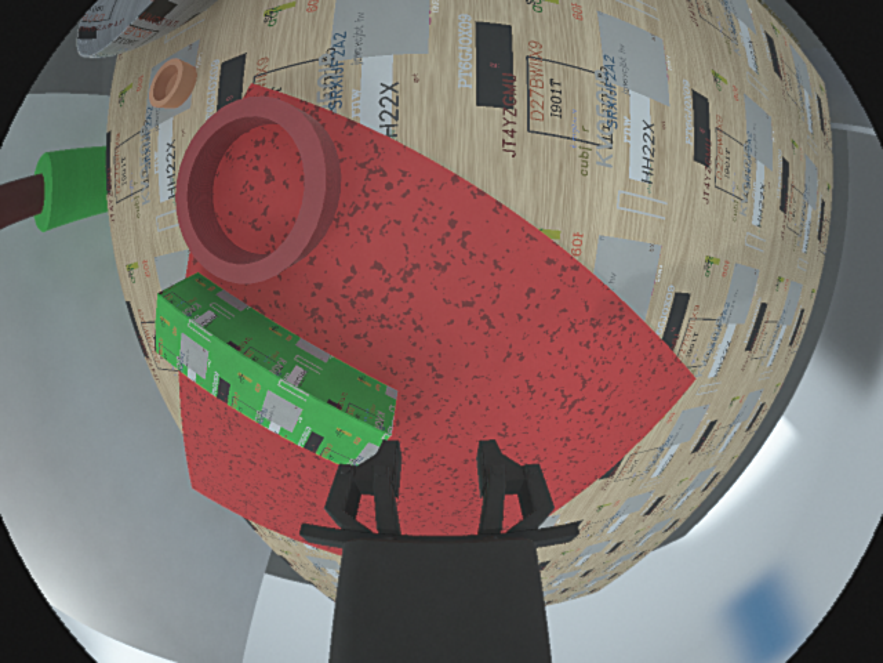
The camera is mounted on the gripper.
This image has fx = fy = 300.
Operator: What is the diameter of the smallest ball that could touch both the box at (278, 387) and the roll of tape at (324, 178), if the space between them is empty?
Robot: 2.1cm
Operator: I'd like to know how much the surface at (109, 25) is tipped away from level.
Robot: 63 deg
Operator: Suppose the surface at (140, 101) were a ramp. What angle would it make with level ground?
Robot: 0 deg
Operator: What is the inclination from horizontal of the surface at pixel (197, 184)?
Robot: 90 deg
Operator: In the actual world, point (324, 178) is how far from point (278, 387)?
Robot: 10.6cm
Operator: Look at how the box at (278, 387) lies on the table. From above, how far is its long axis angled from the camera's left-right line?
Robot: 34 deg
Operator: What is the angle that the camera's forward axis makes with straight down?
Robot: 26 deg
